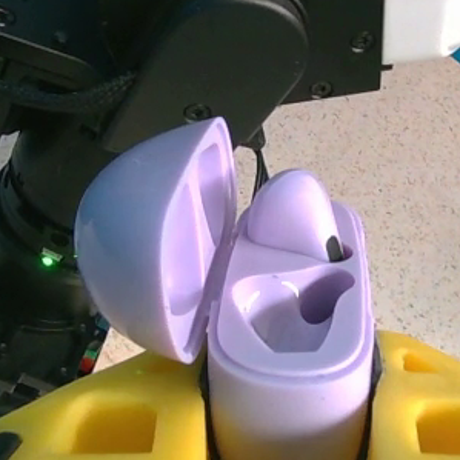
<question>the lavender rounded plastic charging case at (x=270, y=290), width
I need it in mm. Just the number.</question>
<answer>45</answer>
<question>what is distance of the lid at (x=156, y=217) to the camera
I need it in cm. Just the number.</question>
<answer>6.8</answer>
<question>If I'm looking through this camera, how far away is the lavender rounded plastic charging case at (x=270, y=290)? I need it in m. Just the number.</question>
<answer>0.079</answer>
